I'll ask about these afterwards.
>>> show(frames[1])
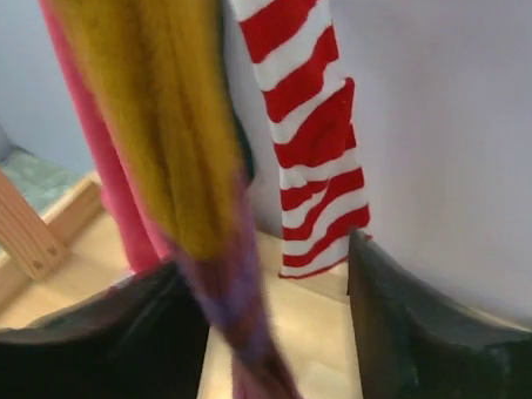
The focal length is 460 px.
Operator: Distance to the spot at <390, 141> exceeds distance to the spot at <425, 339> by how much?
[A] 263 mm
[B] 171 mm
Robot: A
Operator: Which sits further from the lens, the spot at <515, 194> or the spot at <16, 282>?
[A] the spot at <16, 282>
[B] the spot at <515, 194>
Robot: A
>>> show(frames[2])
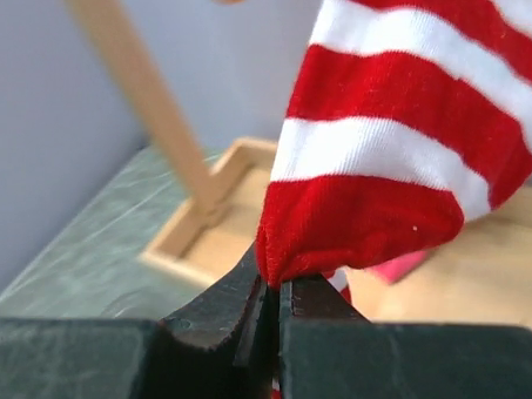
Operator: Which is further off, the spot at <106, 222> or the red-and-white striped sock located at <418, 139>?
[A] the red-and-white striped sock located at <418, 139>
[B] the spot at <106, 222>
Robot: B
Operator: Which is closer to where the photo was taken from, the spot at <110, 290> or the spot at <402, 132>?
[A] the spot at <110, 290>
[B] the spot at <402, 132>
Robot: B
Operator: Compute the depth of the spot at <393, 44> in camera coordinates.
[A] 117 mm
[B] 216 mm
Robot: A
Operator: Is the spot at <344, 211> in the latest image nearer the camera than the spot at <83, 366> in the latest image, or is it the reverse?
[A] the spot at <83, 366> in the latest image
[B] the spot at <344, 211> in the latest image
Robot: A
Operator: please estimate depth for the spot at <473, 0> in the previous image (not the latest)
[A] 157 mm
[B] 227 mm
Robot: B
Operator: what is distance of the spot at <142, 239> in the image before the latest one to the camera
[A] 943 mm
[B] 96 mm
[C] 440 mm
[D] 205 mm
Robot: C
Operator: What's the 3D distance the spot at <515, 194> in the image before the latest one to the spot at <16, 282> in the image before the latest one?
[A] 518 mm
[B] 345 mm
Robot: A
